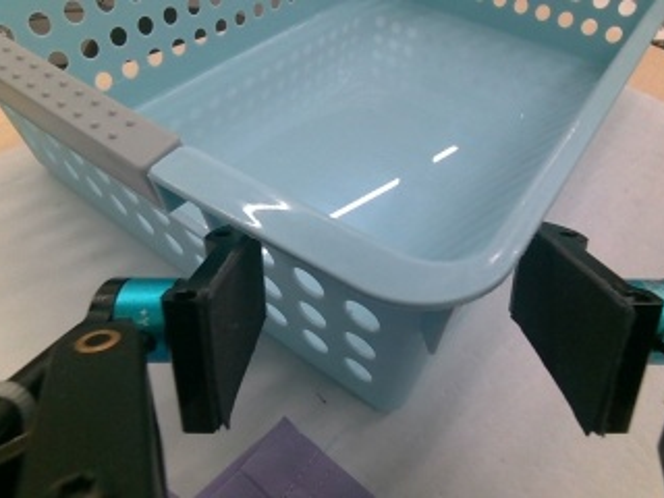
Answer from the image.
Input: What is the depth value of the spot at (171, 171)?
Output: Around 3.7 in.
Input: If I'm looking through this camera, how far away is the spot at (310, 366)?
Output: Around 5.9 in.
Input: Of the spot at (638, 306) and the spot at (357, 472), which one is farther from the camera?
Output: The spot at (357, 472).
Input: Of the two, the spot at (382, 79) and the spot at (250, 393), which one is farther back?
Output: The spot at (382, 79).
